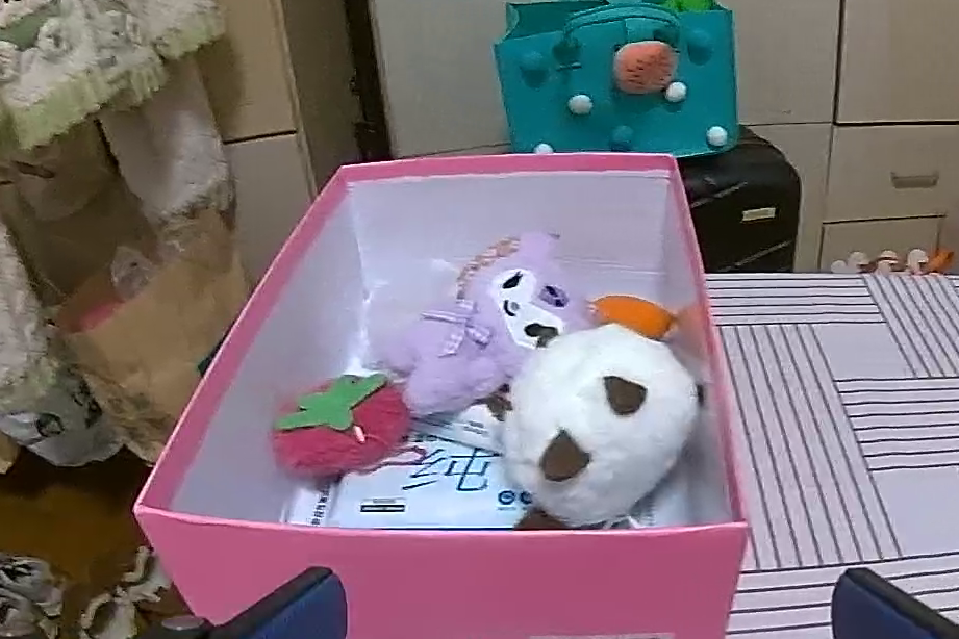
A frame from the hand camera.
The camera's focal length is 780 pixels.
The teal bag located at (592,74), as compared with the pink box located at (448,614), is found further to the right in the image.
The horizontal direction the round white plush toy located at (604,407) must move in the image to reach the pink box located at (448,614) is left.
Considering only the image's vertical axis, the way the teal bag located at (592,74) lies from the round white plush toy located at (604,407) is up.
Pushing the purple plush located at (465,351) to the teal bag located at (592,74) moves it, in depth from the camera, farther
